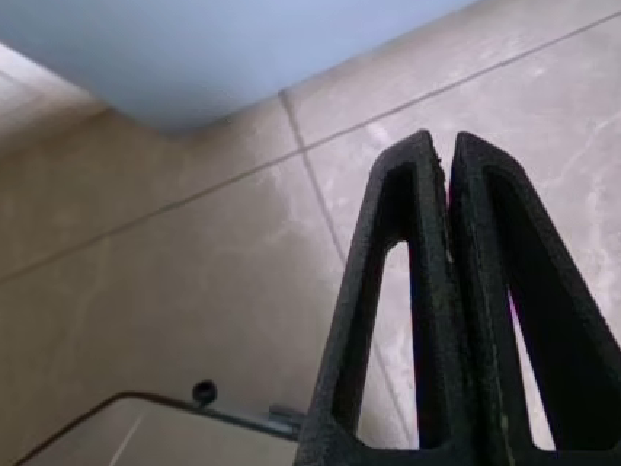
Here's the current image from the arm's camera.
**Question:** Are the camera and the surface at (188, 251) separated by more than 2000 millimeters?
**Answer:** no

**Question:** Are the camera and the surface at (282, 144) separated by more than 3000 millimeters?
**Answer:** no

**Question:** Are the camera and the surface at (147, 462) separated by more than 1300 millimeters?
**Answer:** no

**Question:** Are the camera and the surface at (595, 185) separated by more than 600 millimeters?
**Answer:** yes

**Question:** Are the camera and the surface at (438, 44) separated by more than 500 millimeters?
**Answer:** yes

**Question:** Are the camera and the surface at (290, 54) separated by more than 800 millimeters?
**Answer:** yes

